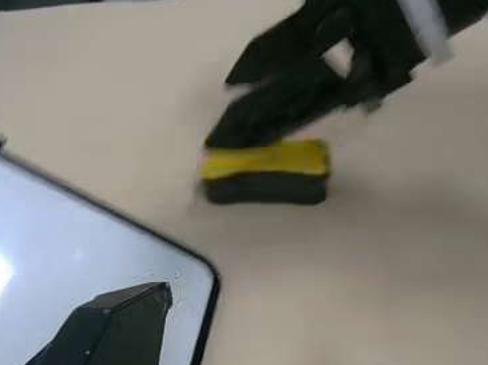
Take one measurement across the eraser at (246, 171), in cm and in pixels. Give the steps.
Actual size ~ 6.9 cm
Endpoints: (199, 171), (329, 171)
Size in pixels = 329 - 199 = 130 px
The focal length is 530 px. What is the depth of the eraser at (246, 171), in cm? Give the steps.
Depth = focal length * actual size / size in pixels = 530 * 6.9 / 130 = 28.1 cm
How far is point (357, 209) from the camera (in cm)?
27.2
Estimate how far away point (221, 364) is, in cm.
21.3
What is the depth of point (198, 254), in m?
0.25
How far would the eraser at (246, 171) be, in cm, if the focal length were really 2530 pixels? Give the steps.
Depth = focal length * actual size / size in pixels = 2530 * 6.9 / 130 = 134.3 cm
